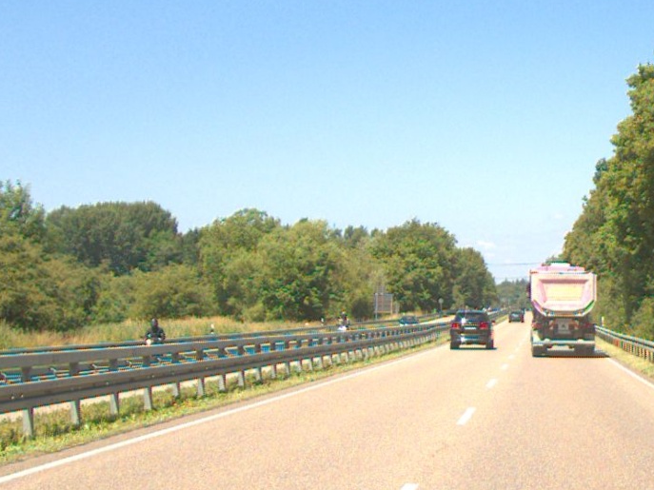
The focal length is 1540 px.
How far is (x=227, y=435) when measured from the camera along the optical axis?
19.5m

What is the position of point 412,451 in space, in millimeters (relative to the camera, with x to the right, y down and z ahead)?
(954, 2201, 17218)

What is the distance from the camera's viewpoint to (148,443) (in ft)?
60.6

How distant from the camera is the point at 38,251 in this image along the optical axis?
254 feet

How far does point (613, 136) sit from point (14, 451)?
61006mm

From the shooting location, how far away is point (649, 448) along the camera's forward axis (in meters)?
17.7

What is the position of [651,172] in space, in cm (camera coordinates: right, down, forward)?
(1046, -226, 4904)

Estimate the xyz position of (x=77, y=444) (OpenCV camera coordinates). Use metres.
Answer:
(-2.83, 2.20, 18.25)

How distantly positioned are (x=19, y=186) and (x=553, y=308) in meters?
35.0

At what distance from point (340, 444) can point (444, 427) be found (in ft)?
10.2

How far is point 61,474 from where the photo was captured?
14871mm

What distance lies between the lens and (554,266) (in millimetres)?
66673

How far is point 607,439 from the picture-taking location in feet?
62.1

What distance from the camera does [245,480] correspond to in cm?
1430

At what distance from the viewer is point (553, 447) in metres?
17.9
